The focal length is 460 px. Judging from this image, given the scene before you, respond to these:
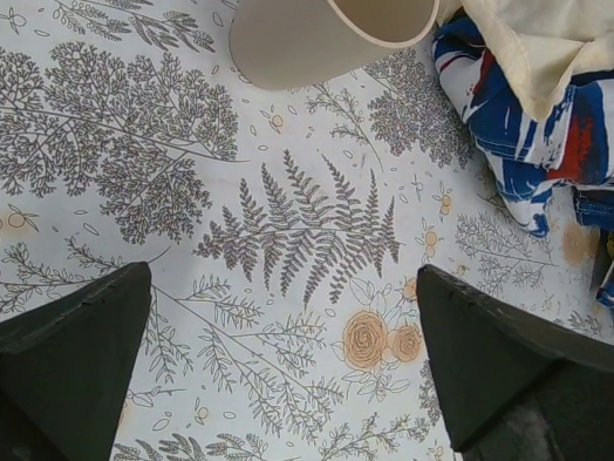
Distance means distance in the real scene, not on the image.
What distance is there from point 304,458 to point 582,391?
0.252 m

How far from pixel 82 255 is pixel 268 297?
108mm

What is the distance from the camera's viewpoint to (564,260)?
46.7 centimetres

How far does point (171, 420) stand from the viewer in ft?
0.792

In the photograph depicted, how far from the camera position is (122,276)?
4.98 inches

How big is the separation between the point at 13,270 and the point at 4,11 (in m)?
0.123

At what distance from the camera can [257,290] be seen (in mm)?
273

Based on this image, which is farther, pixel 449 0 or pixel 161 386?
pixel 449 0

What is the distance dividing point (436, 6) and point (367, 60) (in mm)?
43

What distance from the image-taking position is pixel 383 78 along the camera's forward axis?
13.41 inches

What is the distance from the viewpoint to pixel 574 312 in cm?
47.2

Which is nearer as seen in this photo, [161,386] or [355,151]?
[161,386]

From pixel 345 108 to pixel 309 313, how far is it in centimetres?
14.3

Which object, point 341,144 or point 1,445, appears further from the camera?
point 341,144

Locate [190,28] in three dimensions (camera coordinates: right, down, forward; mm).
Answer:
(-67, -117, 257)

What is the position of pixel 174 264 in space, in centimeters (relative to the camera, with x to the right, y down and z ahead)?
(-7.2, 1.8, 24.6)

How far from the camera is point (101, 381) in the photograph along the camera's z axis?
0.109 meters

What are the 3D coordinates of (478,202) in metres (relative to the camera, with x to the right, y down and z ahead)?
(0.146, -0.024, 0.395)

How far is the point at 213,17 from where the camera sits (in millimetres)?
265

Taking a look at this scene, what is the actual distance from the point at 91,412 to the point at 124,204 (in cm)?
14.6

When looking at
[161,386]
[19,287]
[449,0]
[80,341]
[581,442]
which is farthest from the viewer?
[449,0]

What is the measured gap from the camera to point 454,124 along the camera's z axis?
1.257 ft

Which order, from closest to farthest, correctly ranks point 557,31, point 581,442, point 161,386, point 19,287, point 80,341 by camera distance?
1. point 581,442
2. point 80,341
3. point 19,287
4. point 161,386
5. point 557,31
